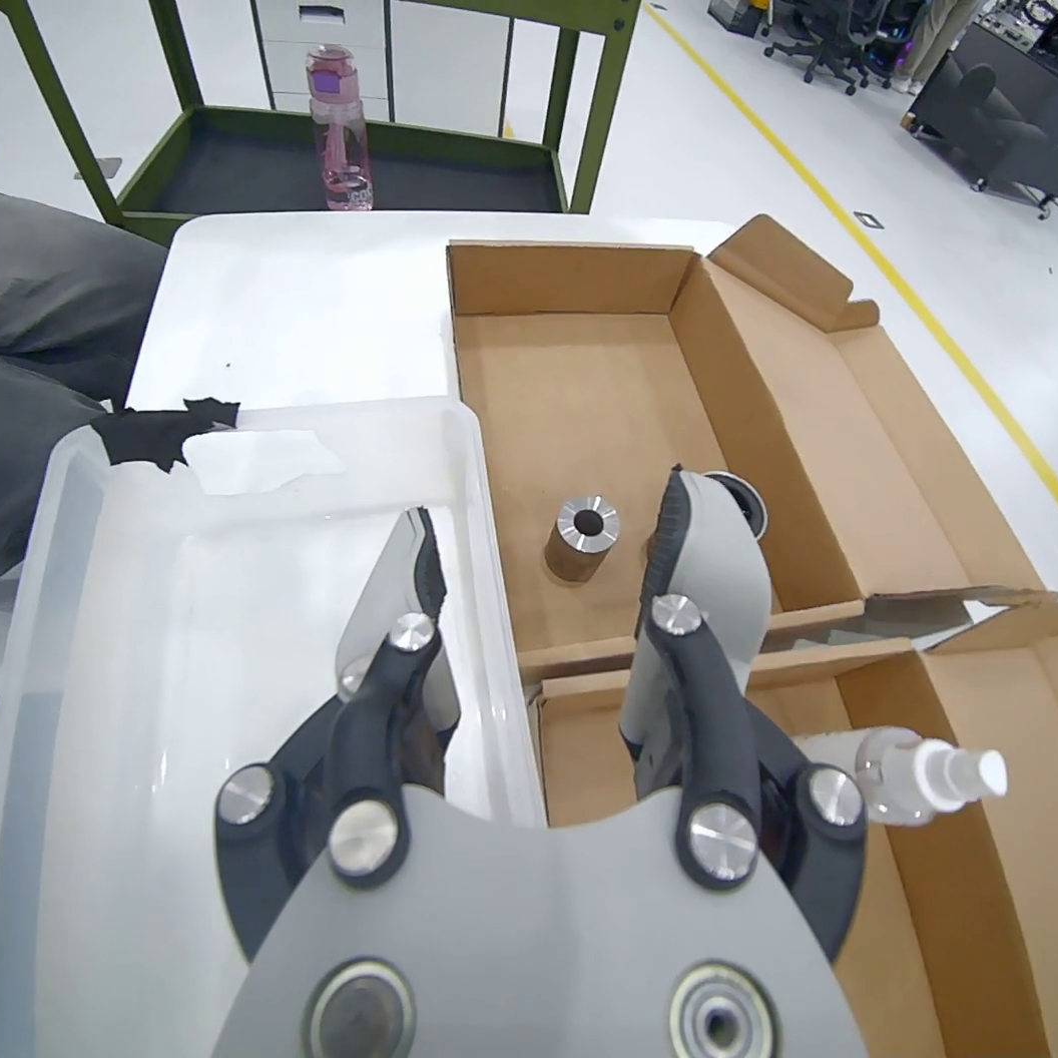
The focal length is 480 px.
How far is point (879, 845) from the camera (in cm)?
26.7
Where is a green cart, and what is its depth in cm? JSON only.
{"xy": [597, 140], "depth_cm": 57.9}
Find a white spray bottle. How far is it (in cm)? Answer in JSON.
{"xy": [903, 776], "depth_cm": 18.1}
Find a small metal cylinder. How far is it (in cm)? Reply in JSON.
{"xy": [585, 540], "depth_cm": 27.8}
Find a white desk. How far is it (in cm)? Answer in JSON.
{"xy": [289, 252], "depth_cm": 43.2}
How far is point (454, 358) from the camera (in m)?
0.393
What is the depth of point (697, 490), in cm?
11.0
